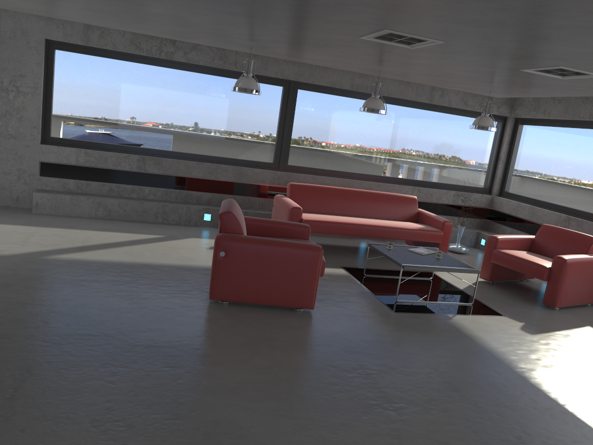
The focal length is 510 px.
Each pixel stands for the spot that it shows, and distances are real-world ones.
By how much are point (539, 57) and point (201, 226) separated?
5.31 metres

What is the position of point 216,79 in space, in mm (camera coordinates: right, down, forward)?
(-1262, -2272, 8142)

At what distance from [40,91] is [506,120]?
7947 millimetres

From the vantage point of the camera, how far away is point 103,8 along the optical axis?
5.19 meters

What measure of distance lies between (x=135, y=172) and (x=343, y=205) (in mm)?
3274

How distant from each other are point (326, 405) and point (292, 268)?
1692 millimetres

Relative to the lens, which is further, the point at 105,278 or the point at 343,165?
the point at 343,165

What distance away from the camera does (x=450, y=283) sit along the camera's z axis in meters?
6.84

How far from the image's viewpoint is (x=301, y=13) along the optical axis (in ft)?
13.4

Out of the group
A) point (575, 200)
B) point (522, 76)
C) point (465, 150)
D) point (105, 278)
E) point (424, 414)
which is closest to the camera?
point (424, 414)

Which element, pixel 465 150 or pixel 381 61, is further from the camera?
pixel 465 150

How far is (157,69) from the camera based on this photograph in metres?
7.88

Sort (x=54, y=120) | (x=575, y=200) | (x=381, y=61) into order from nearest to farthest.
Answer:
1. (x=381, y=61)
2. (x=54, y=120)
3. (x=575, y=200)

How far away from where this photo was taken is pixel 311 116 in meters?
8.69

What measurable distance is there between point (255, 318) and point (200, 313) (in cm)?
50

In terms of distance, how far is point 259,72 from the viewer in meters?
8.16

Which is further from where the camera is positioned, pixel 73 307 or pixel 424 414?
pixel 73 307

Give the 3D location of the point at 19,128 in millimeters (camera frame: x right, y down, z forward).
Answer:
(-3997, -1360, 7422)

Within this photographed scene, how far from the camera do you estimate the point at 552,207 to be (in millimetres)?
8571

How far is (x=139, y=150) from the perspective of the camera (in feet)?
26.3

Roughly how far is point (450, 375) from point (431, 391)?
1.26 ft

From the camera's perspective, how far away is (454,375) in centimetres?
411

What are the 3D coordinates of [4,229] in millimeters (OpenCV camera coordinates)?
(-3624, 90, 6382)
